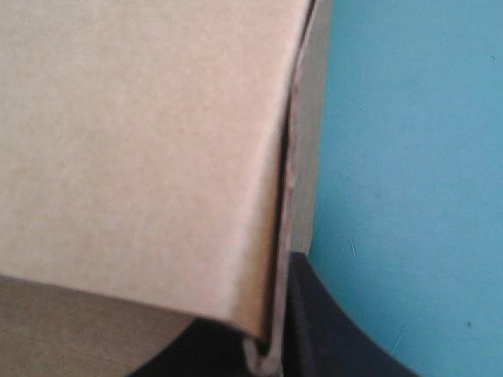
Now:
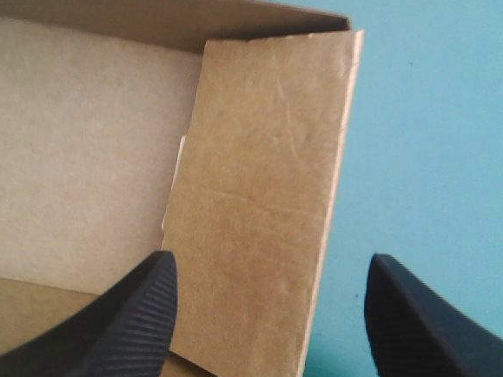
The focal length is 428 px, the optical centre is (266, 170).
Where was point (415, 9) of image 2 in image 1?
[490, 4]
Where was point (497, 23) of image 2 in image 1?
out of view
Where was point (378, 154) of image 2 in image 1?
[469, 152]
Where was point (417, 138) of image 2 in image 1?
out of view
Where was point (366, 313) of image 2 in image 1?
on the gripper
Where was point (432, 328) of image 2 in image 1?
on the gripper
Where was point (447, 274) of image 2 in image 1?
out of view
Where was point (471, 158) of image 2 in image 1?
out of view
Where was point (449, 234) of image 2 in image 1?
out of view
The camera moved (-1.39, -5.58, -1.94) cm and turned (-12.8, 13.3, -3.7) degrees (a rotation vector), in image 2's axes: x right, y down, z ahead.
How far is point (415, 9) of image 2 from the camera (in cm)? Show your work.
In image 1: (490, 4)
Lens distortion: small
Corrected for the turn = (490, 4) rotated by (12.8, -13.3, 3.7) degrees = (405, -83)
Disparity in y = -83 - 9 = -92 px
Pixels from centre = -83 - 170 = -253 px
Depth = (focal length * move down - pixels from centre * move ahead) / disparity = (428 * (-5.58) - (-253) * (-1.94)) / (-92) = (-2388.24 - 490.82) / (-92) = -2879.06 / (-92) = 31.3 cm
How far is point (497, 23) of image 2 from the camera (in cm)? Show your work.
In image 1: out of view, so can't triangulate
Depth: about 31.3 cm
